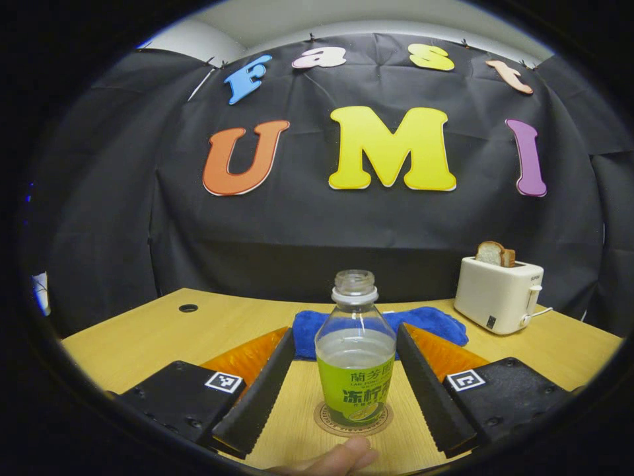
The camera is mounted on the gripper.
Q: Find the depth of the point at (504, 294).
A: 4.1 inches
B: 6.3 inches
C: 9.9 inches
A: C
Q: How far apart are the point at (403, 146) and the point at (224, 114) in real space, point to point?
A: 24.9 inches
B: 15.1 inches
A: A
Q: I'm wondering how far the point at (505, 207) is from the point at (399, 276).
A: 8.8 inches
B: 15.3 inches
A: B
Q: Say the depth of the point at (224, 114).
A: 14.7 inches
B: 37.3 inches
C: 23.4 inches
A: C
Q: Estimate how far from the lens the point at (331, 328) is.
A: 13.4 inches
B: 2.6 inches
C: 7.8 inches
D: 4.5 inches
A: D
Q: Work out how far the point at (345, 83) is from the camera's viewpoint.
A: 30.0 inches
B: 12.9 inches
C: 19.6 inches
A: C
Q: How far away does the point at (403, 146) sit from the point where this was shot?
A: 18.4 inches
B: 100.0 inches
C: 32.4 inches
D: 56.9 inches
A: A
